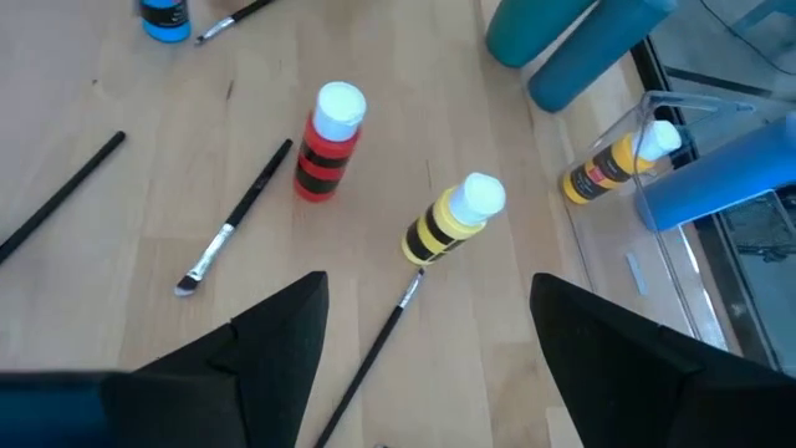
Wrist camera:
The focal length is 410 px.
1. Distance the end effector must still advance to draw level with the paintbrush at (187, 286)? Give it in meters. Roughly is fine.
0.12 m
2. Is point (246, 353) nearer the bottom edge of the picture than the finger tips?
Yes
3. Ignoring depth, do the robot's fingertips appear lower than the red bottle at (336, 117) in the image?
Yes
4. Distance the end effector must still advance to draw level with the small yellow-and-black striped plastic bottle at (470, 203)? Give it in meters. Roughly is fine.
0.12 m
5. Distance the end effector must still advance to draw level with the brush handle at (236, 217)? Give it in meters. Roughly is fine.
0.16 m
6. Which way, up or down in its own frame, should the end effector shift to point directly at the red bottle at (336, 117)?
Up
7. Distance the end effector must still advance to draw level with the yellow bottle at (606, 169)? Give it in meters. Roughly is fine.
0.24 m
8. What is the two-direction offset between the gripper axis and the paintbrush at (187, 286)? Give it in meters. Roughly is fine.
Left 0.14 m; down 0.07 m
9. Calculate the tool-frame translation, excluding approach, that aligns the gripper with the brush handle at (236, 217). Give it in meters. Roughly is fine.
Left 0.12 m; down 0.04 m
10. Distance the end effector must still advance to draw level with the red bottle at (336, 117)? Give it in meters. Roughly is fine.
0.13 m
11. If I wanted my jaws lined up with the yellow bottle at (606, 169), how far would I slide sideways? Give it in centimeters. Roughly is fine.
Right 17 cm
